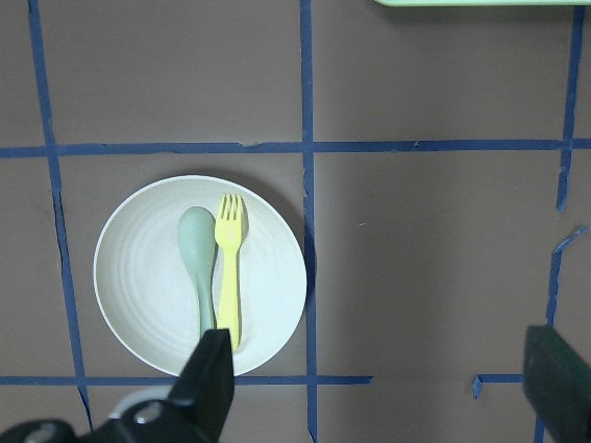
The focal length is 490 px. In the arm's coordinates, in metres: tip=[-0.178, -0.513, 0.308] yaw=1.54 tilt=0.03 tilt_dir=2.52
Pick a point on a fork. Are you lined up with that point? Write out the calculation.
Fork: pixel (230, 214)
Spot straight below the gripper: (356, 205)
Gap right in the picture ≈ -0.115 m
Gap up in the picture ≈ -0.004 m
Picture right, in the arm's axes = (cos(yaw), sin(yaw)) = (cos(1.54), sin(1.54)) = (0.031, 1.000)
Picture up, in the arm's axes = (-sin(yaw), cos(yaw)) = (-1.000, 0.031)
Move = gap right · picture right + gap up · picture up = -0.115 · (0.031, 1.000) + (-0.004) · (-1.000, 0.031) = (0.000, -0.115) m
Target = tip + move = (-0.178, -0.513) + (0.000, -0.115) = (-0.178, -0.628) m
Distance to move = √(0.000² + (-0.115)²) = 0.115 m
Lined up (within 0.02 m)? 0.115 ≥ 0.02, so no
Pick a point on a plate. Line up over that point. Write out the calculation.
Plate: pixel (144, 292)
Spot straight below the gripper: (356, 205)
Gap right in the picture ≈ -0.209 m
Gap up in the picture ≈ -0.082 m
Picture right, in the arm's axes = (cos(yaw), sin(yaw)) = (cos(1.54), sin(1.54)) = (0.031, 1.000)
Picture up, in the arm's axes = (-sin(yaw), cos(yaw)) = (-1.000, 0.031)
Move = gap right · picture right + gap up · picture up = -0.209 · (0.031, 1.000) + (-0.082) · (-1.000, 0.031) = (0.076, -0.212) m
Target = tip + move = (-0.178, -0.513) + (0.076, -0.212) = (-0.102, -0.725) m
Distance to move = √(0.076² + (-0.212)²) = 0.225 m
Lined up before moving (within 0.02 m)? 0.225 ≥ 0.02, so no
